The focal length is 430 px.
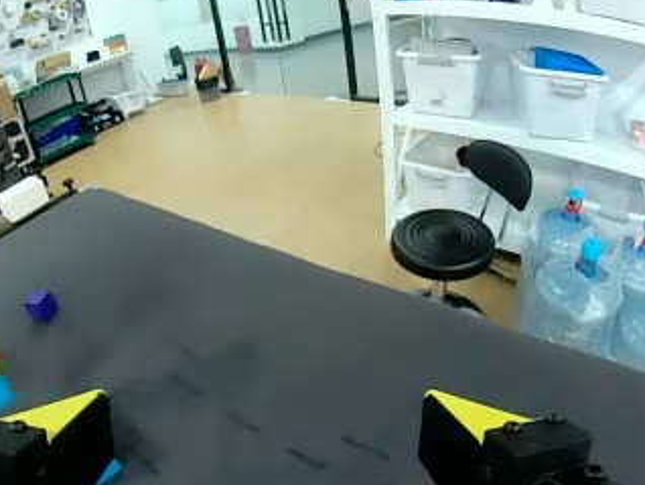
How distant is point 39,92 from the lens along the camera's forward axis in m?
3.11

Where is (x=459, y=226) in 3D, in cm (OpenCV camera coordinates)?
(40.3, -4.8, 121.9)

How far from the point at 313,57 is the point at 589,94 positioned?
2.76 metres

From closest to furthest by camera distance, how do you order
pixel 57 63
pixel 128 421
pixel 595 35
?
pixel 128 421
pixel 595 35
pixel 57 63

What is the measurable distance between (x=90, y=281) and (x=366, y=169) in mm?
1996

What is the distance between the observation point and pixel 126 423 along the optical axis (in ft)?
1.12

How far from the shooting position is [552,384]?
33.6cm

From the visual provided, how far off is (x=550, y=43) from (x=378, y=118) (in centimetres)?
179.3

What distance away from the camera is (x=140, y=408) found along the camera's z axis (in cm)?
35.5

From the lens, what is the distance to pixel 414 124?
145.3cm

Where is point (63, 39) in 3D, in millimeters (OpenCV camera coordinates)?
(-2468, -2016, 3286)

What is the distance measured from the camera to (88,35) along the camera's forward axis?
11.374 ft

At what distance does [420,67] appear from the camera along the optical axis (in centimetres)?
133.1

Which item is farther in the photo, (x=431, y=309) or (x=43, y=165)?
(x=43, y=165)

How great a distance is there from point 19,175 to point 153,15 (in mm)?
2791

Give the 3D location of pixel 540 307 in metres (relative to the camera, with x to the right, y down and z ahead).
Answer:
(0.560, 0.162, 0.987)

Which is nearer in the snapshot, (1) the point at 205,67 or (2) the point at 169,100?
(1) the point at 205,67

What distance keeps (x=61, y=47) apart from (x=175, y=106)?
1.35 metres

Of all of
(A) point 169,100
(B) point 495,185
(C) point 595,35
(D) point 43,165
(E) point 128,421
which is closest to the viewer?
(E) point 128,421

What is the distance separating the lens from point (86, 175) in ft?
9.07

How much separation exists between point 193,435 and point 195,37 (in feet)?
14.49

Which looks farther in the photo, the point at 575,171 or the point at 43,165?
the point at 43,165

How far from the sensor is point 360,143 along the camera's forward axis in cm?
272.0
